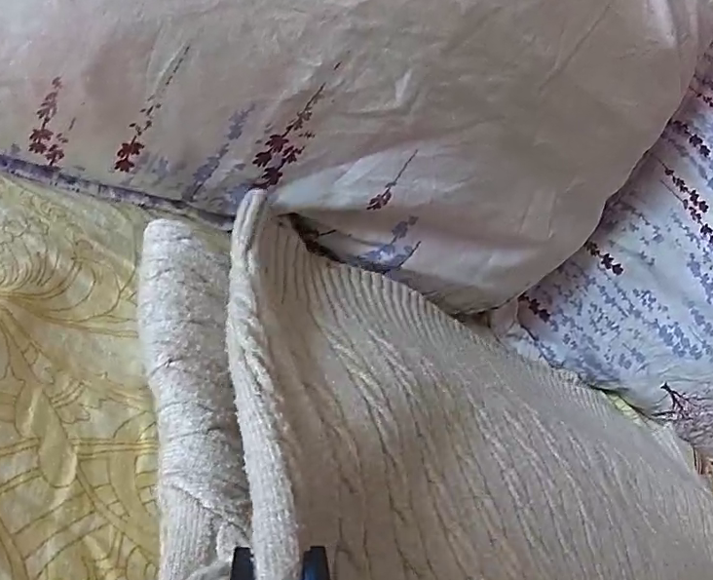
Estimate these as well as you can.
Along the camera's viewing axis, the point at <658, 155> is 16 inches out.
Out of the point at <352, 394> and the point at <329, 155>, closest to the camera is the point at <352, 394>.
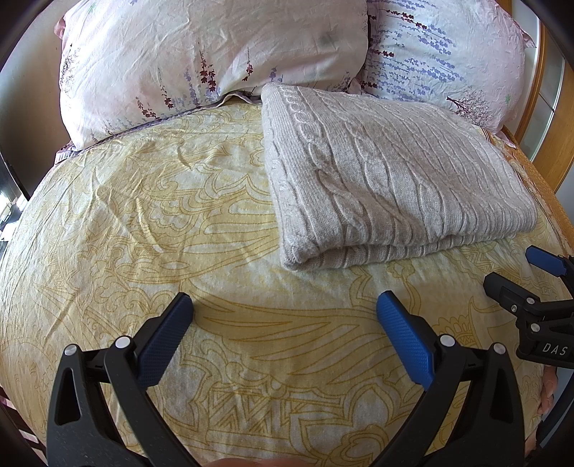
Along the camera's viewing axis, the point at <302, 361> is 4 inches out.
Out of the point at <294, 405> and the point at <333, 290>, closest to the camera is the point at <294, 405>.
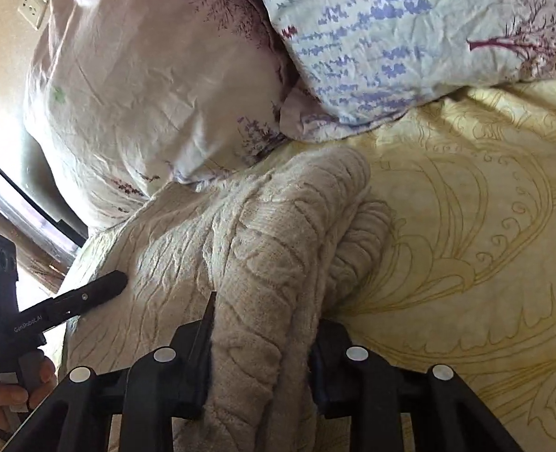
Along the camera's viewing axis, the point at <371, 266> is 5 inches out.
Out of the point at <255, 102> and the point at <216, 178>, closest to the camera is the point at <255, 102>.
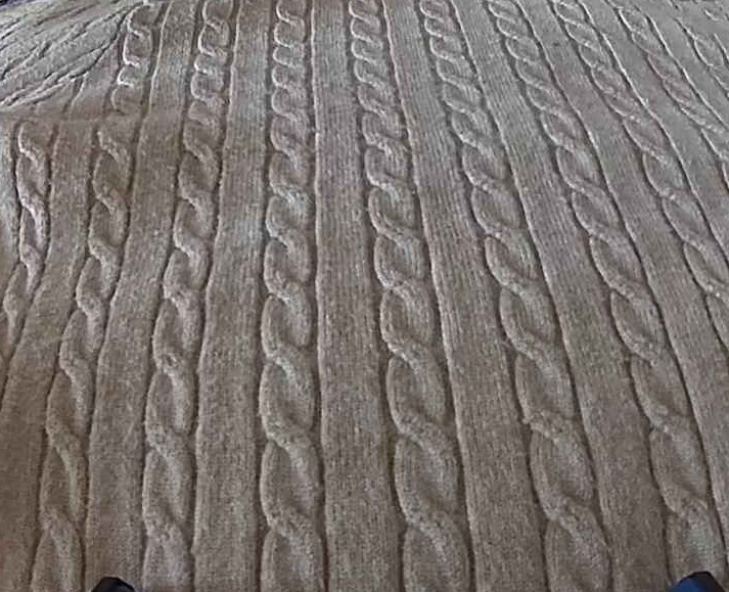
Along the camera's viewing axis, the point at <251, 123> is 7 inches out.
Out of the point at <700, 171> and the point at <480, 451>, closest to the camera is the point at <480, 451>.
